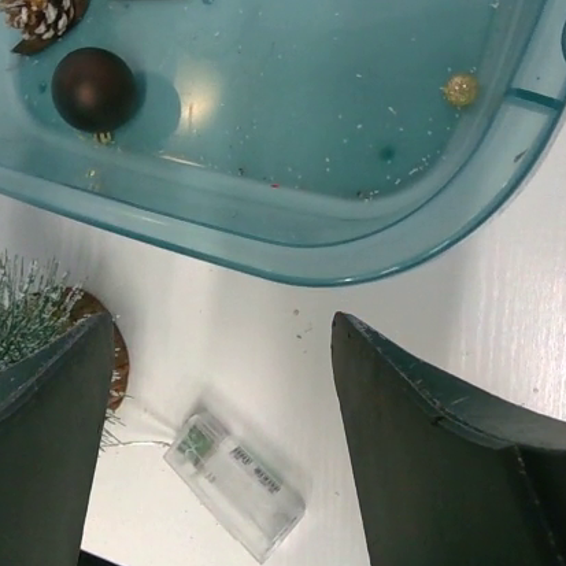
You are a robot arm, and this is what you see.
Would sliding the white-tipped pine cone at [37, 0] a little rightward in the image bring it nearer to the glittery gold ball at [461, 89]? yes
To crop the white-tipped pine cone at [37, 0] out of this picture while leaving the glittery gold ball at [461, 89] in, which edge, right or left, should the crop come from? left
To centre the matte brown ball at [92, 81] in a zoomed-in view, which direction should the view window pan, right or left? left
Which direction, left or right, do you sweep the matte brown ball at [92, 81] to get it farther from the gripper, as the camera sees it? left
